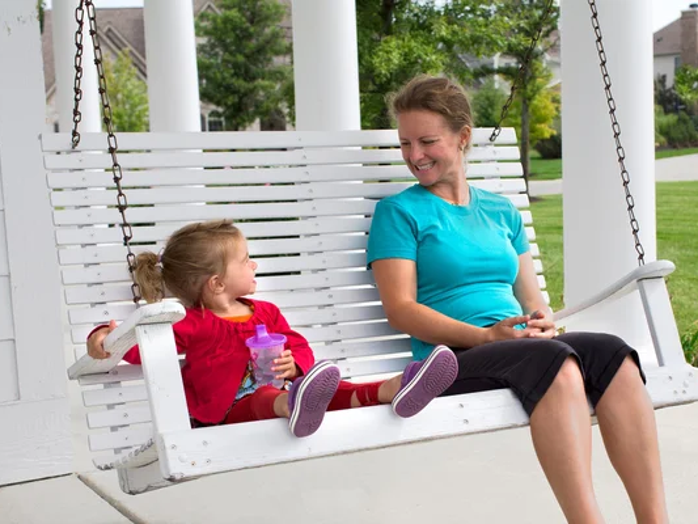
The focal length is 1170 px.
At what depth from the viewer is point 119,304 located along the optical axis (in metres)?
3.11

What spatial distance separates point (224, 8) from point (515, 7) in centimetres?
1153

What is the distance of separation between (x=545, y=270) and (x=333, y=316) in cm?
1181

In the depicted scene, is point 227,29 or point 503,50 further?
point 227,29

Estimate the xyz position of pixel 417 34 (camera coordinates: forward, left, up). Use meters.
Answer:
(21.31, -1.24, 4.15)

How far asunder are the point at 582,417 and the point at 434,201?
846 millimetres

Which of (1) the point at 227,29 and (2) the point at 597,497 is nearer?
(2) the point at 597,497

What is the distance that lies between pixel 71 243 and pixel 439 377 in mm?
1152

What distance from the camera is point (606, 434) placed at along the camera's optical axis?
269 centimetres

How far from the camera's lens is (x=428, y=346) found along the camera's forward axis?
3095mm

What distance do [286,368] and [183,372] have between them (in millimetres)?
257

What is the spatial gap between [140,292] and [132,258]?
0.12m

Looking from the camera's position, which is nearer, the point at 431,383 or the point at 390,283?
the point at 431,383

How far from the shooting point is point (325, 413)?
2467mm

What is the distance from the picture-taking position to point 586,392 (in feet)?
8.93

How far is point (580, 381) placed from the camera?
258cm

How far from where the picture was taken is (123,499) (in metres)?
3.75

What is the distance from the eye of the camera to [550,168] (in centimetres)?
2559

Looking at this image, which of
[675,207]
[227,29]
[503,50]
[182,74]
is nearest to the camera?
[182,74]

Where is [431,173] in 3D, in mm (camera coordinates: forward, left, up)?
(3161, -224, 240)

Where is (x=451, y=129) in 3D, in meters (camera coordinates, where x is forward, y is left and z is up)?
(3.13, -0.27, 0.36)

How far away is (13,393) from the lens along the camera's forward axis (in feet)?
13.1

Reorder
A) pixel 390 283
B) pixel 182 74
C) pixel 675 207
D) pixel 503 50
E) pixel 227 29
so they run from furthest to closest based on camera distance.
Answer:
pixel 227 29
pixel 503 50
pixel 675 207
pixel 182 74
pixel 390 283
